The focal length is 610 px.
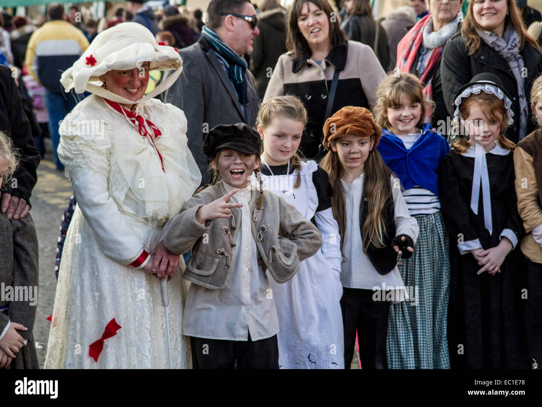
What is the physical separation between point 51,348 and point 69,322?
20 centimetres

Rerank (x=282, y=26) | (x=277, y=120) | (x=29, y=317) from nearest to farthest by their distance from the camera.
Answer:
(x=29, y=317) < (x=277, y=120) < (x=282, y=26)

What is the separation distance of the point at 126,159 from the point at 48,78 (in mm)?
6290

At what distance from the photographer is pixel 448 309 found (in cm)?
354

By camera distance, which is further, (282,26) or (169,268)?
(282,26)

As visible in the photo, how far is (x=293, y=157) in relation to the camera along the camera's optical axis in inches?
134

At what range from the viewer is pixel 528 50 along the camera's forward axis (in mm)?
4001

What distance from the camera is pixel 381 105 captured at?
12.1 feet

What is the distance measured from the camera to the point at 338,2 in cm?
1366

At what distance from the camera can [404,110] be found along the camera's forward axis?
3572mm

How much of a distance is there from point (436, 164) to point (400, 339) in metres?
1.03

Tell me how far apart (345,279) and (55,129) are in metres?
6.64

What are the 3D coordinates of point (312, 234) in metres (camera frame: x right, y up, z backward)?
(0.20, -0.15, -3.02)

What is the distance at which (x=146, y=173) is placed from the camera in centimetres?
287

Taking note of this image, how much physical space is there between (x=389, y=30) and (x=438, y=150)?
447 cm

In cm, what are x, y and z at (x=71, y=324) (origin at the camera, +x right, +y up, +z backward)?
(-94, -57, -289)

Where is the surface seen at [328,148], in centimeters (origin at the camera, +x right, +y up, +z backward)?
(34, 32, -354)

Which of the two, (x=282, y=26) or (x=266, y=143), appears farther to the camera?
(x=282, y=26)

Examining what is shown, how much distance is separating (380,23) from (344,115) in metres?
3.98

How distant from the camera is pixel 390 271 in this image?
3357mm

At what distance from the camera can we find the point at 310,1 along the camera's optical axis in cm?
409

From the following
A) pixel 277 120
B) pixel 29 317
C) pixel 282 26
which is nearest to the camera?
pixel 29 317
